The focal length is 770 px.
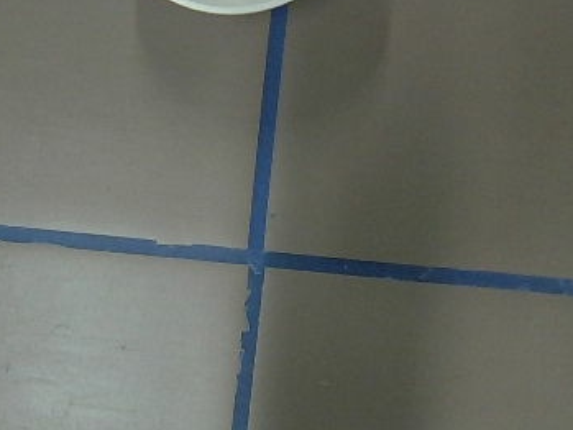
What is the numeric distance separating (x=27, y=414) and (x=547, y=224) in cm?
34.4

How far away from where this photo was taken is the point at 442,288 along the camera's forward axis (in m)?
0.482

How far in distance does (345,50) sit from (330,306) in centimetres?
15.5

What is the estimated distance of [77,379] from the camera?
1.551 ft

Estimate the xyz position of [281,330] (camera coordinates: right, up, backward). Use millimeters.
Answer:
(-3, -72, -478)

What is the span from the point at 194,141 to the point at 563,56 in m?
0.224

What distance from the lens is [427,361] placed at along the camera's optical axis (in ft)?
1.589

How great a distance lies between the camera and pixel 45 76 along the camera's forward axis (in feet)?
1.509

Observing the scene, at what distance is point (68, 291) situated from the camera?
18.47 inches

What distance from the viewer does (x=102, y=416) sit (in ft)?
1.558

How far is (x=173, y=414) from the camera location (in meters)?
0.477

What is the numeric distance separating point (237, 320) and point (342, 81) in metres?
0.159

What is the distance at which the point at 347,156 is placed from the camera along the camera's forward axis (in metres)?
0.474

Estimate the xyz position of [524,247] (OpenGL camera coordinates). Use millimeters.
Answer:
(143, -20, -484)

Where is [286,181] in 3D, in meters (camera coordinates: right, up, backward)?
(0.000, 0.020, -0.473)

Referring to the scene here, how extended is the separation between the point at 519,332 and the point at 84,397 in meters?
0.274

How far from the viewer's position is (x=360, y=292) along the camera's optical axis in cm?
47.9

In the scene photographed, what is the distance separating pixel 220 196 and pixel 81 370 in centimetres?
14.1
